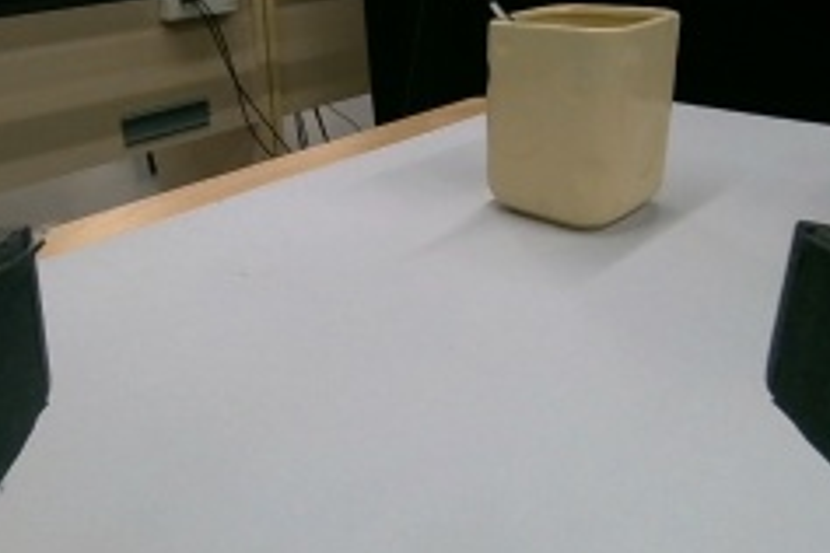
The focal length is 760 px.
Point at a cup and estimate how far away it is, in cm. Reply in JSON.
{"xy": [583, 57], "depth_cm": 37.7}
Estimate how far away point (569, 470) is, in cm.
24.3
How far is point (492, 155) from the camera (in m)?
0.435
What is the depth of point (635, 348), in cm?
30.7
